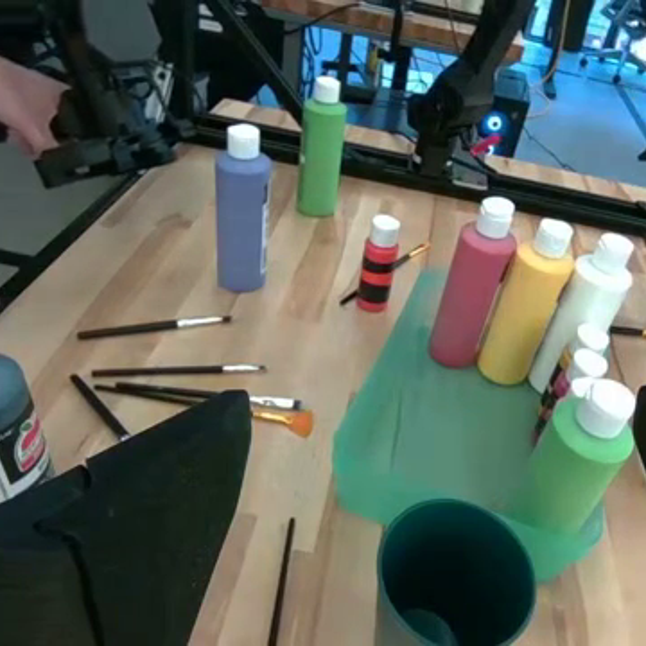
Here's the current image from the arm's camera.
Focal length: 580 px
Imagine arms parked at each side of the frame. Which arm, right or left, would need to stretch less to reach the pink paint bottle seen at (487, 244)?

right

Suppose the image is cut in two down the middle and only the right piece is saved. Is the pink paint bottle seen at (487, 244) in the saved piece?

yes

